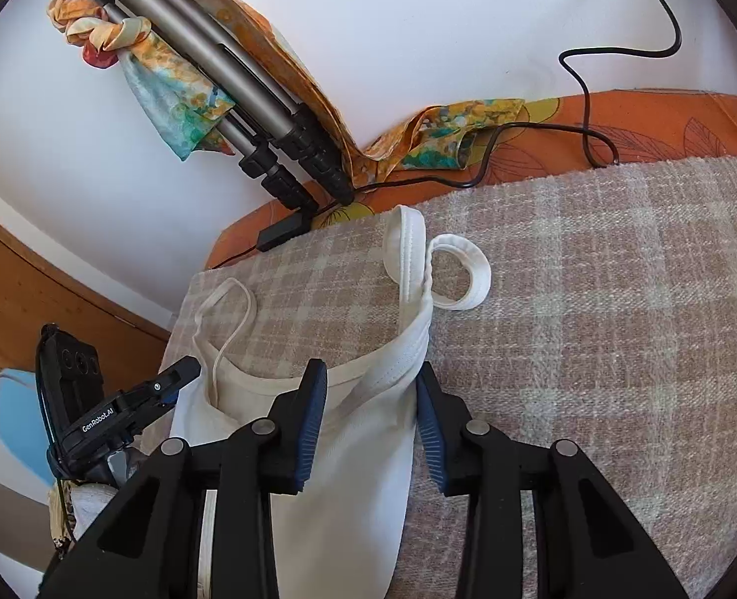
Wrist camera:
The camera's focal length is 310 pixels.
Prompt: The surface at (533, 192) vs the surface at (505, 352), which is nearer the lens?
Response: the surface at (505, 352)

Prompt: Is the surface at (618, 341) further back in the scene than the surface at (263, 50)? Answer yes or no.
Response: no

Prompt: distance from camera to the surface at (311, 345)? Roughly is fine.
Response: 18 cm

Prompt: Under 5 cm from the camera, the surface at (607, 239)? Answer yes or no.
Response: no

Prompt: Along the viewing direction, how far away is the surface at (222, 210)? Roughly is fine.
Response: 39 cm

Prompt: need distance the surface at (222, 210) to the surface at (505, 352)
Roughly is fine.
Response: 42 cm

Prompt: Next, the distance between the surface at (618, 341) and the surface at (533, 192). Roughly is fine.
Response: 8 cm

